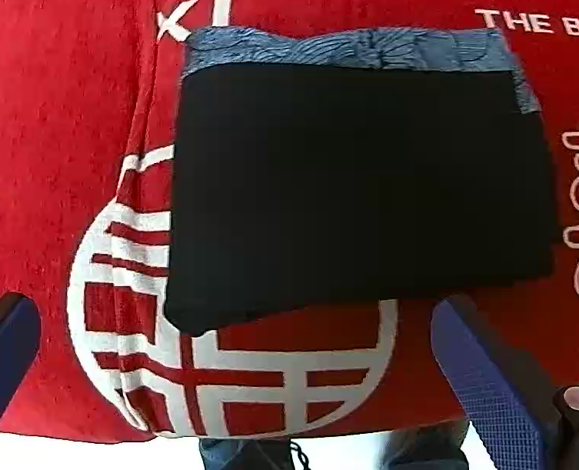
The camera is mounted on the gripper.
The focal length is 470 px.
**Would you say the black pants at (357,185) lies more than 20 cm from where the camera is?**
Yes

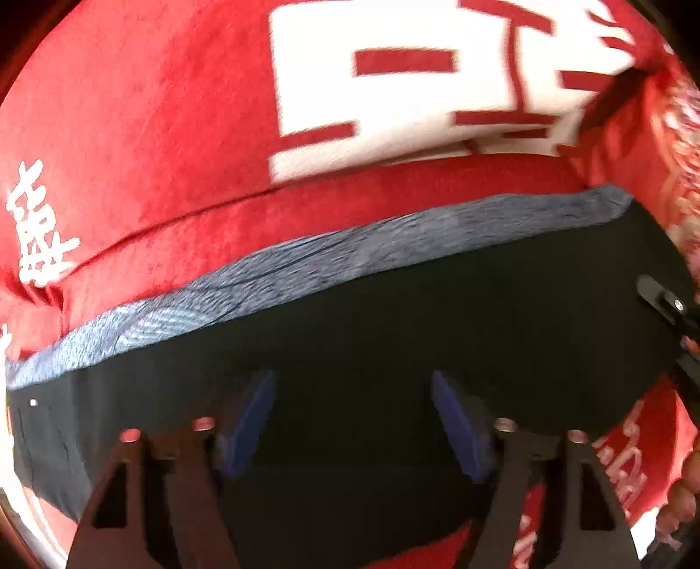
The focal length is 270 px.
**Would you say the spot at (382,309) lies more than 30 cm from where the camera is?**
No

